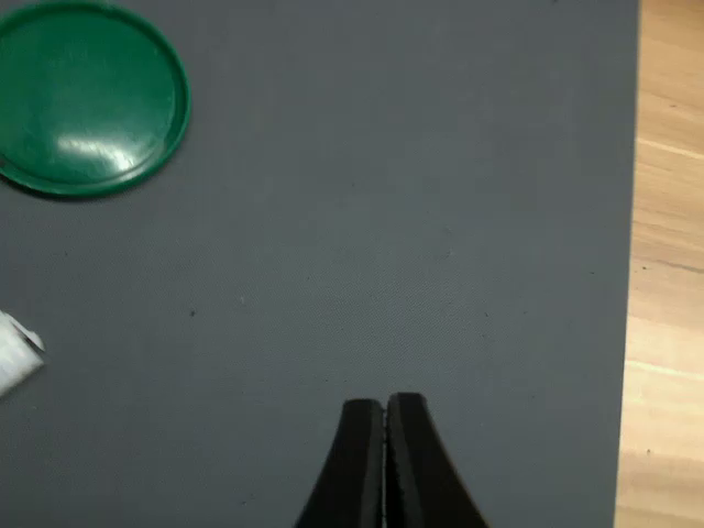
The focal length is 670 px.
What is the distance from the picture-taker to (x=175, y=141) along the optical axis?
269 millimetres

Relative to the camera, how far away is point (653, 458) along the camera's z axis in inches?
11.30

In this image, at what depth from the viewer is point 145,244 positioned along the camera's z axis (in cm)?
26.1

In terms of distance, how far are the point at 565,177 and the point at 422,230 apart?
7.6 centimetres

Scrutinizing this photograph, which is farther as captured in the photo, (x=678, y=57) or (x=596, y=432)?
(x=678, y=57)

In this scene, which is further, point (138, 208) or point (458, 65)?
point (458, 65)

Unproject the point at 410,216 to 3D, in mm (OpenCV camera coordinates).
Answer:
(25, -21, 289)

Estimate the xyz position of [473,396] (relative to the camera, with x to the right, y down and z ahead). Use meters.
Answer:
(0.049, 0.054, 0.275)

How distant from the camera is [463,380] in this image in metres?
0.276

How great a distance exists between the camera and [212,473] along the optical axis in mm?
245

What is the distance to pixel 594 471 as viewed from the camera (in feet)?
0.915

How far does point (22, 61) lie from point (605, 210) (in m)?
0.258

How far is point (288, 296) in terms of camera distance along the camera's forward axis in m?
0.268

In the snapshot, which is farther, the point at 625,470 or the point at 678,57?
the point at 678,57

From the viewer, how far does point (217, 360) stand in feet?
0.838

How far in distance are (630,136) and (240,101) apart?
186 mm

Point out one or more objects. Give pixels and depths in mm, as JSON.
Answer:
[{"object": "terminal", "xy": [15, 354], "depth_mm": 238}]

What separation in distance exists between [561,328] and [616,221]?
60 millimetres
